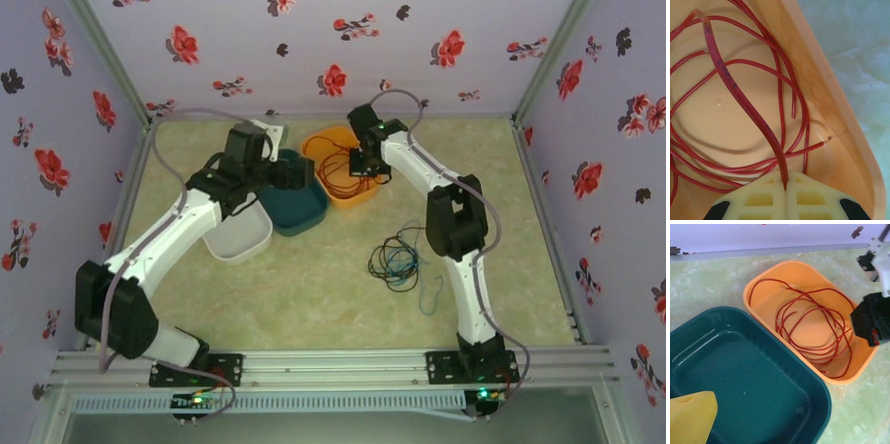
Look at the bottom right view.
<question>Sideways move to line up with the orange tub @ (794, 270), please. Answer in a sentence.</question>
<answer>The sideways correction needed to align the end effector with the orange tub @ (794, 270) is 2.6cm to the left.</answer>
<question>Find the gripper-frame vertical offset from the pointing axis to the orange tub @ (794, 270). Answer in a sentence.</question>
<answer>In gripper coordinates, the vertical delta from the gripper's pointing axis to the orange tub @ (794, 270) is 0.5cm up.</answer>
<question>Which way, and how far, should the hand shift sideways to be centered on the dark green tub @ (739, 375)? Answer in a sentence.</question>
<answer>Compared with the fingertips, the dark green tub @ (739, 375) sits off to the side by 11.1cm to the left.</answer>
